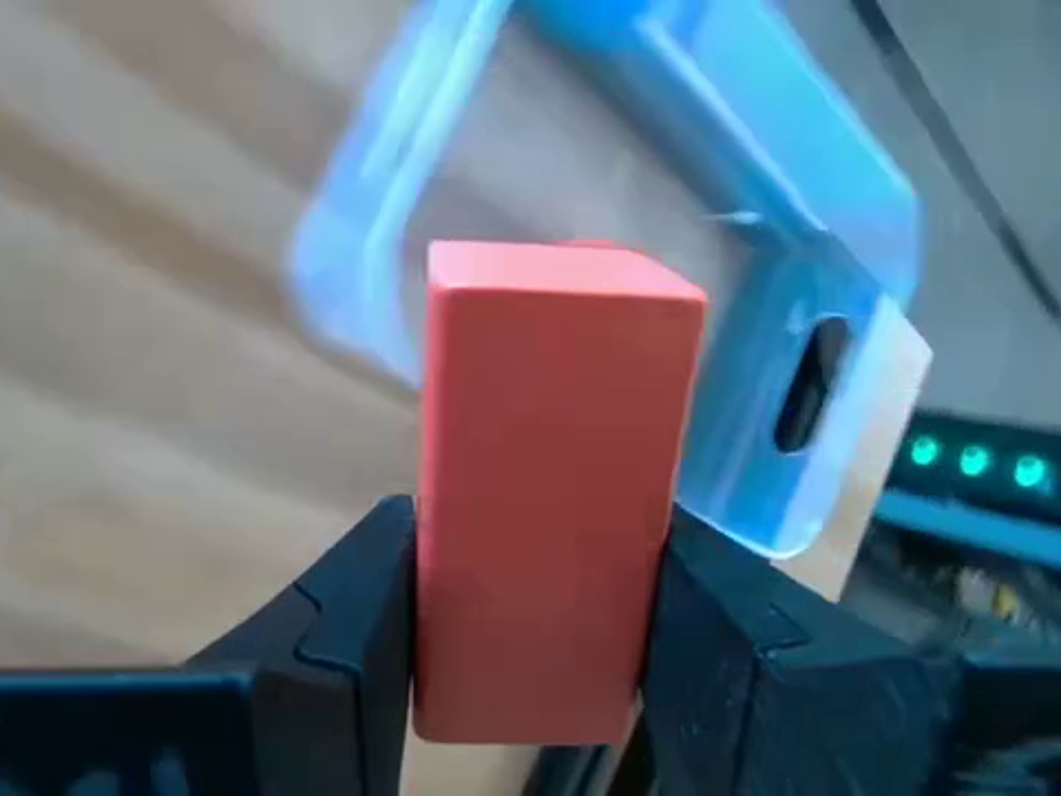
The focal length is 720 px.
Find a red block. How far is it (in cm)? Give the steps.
Pixel: (555, 487)
Edges: (419, 487), (671, 499)
Size in the image = sqrt((671 - 419)^2 + (499 - 487)^2) = 252 px
Actual size ≈ 2.8 cm
Depth = focal length * actual size / size in the image = 720 * 2.8 / 252 = 8.0 cm
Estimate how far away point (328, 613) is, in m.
0.068
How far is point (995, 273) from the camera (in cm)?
178.3
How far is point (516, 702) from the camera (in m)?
0.089
